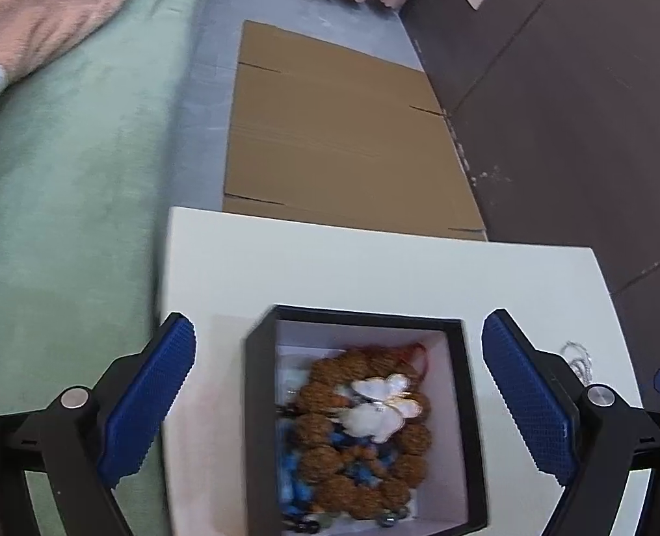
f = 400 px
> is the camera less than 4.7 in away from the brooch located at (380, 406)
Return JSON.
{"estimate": false}
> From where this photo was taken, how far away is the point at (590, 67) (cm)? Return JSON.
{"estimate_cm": 70.6}
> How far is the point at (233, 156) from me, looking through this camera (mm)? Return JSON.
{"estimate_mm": 834}
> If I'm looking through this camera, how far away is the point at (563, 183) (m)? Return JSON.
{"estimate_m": 0.809}
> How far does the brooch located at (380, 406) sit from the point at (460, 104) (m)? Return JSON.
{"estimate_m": 1.191}
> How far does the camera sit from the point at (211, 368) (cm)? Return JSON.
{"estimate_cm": 20.4}
